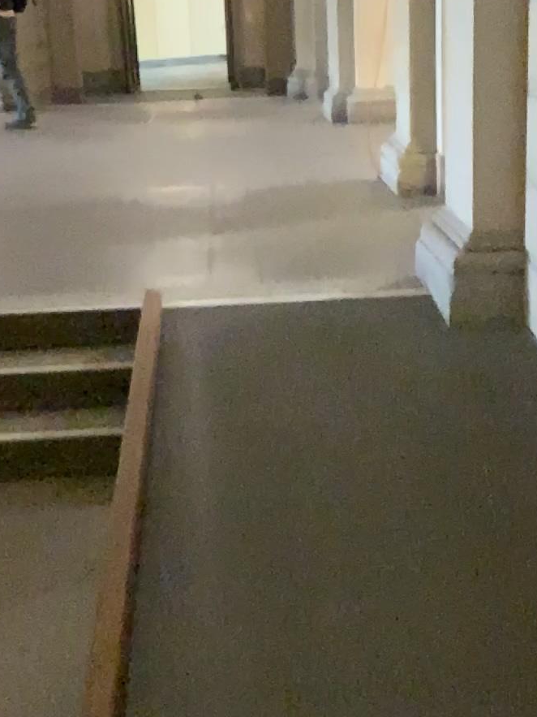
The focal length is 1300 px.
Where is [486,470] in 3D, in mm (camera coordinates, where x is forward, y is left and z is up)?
(3341, -563, -290)

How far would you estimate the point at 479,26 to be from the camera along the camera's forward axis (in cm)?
448

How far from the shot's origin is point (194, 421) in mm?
3697

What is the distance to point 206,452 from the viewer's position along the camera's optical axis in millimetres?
3511

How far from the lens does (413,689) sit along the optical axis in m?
2.48

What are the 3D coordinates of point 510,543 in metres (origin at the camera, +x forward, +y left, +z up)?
(2.99, -0.56, -0.43)

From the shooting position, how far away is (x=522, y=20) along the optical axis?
13.7ft

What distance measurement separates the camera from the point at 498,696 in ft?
8.04

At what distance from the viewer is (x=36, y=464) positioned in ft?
14.0

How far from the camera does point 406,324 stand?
172 inches

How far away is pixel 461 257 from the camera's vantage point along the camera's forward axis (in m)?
4.59
